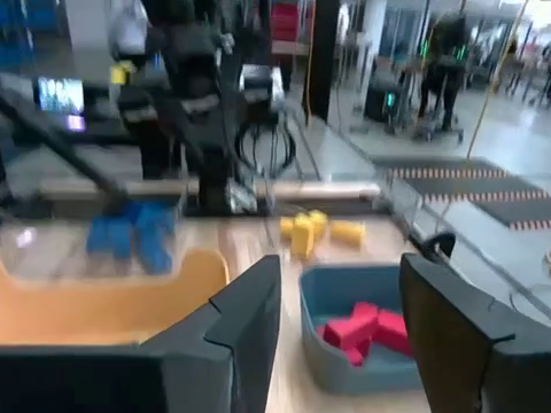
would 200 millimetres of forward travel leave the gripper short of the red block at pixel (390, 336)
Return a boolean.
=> True
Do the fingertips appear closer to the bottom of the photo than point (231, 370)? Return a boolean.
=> False.
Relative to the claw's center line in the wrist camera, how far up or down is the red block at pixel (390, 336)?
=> You need 249 millimetres down.
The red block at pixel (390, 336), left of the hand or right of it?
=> That's right.
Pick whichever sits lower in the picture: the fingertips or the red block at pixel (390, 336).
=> The red block at pixel (390, 336) is lower in the picture.
